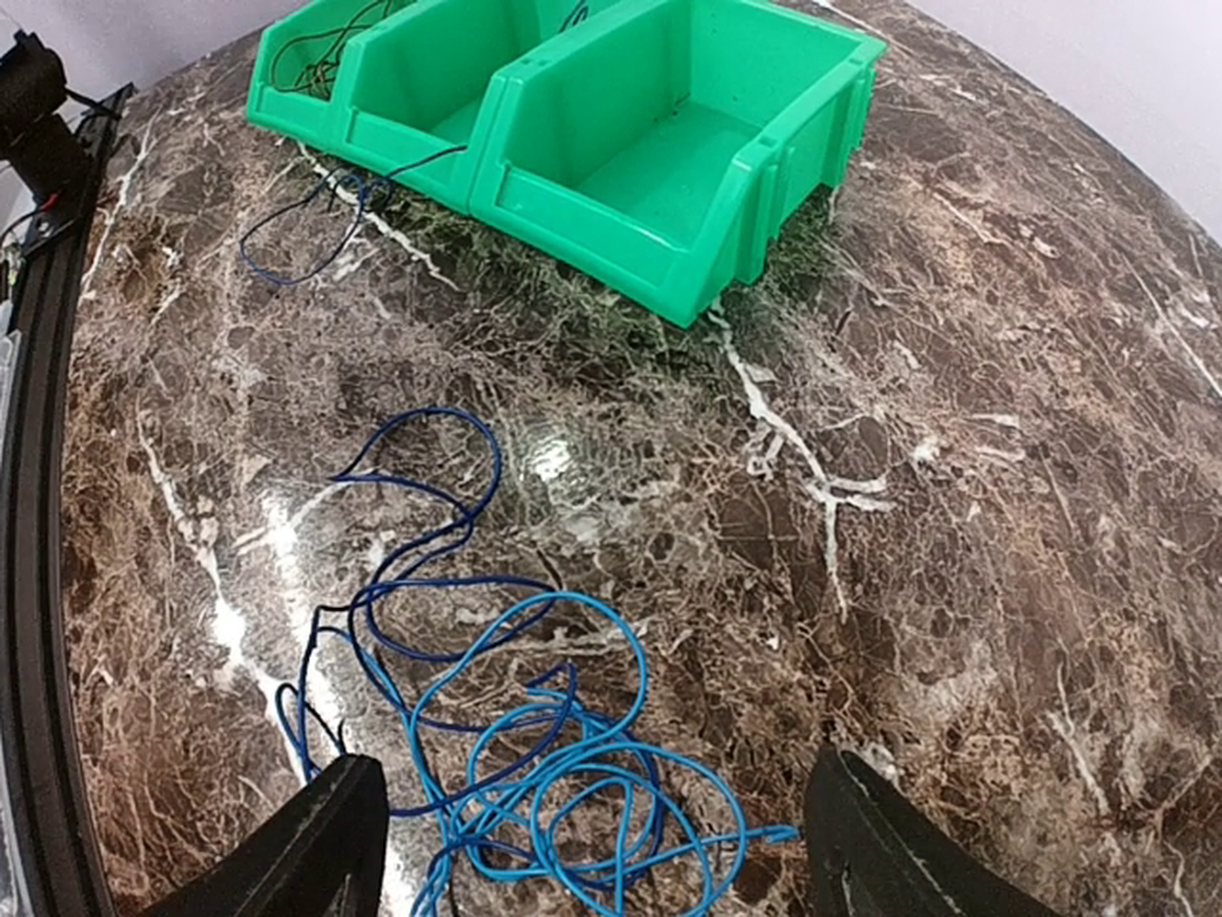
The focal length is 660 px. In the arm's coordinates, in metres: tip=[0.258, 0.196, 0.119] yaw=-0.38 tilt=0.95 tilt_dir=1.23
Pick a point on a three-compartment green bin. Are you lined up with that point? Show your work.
Three-compartment green bin: at (642, 138)
Spot straight below the gripper: (618, 792)
Error right in the picture ~ 0.020 m
Error up in the picture ~ 0.319 m
Picture right, in the arm's axes = (cos(yaw), sin(yaw)) = (cos(-0.38), sin(-0.38)) = (0.929, -0.371)
Picture up, in the arm's axes = (-sin(yaw), cos(yaw)) = (0.371, 0.929)
Move = error right * picture right + error up * picture up = 0.020 * (0.929, -0.371) + 0.319 * (0.371, 0.929) = (0.137, 0.289) m
New position = tip + move = (0.258, 0.196) + (0.137, 0.289) = (0.395, 0.485) m
Distance to move = sqrt(0.137**2 + 0.289**2) = 0.320 m
Lined up (within 0.02 m)? 0.320 >= 0.02, so no
